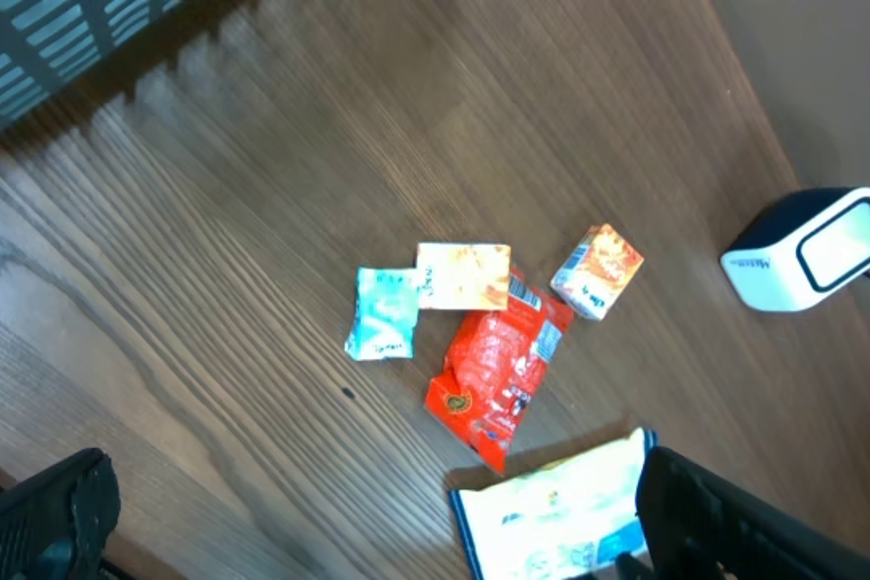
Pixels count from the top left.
Q: How much does the wrist need to advance for the fingertips to be even with the orange carton at (593,276) (cm)?
A: 35 cm.
Q: how far do I still have to push forward to be even with the red pouch
(in cm)
A: 28 cm.
Q: Which way, and how far, should the hand shift sideways to be centered on the red pouch (cm)?
A: Right: 9 cm.
Q: How far is the orange carton at (593,276) laterally from where the fingertips are (cm)?
A: Right: 19 cm.
